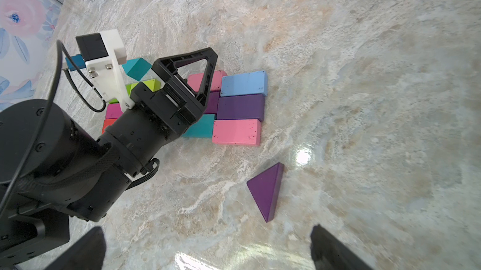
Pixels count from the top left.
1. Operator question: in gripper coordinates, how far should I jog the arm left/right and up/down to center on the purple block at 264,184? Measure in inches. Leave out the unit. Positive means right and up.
(2.2, -2.7)
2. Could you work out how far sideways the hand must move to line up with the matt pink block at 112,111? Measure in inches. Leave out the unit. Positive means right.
-7.5
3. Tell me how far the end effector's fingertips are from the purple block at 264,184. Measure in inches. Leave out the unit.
5.4
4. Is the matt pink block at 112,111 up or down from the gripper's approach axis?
down
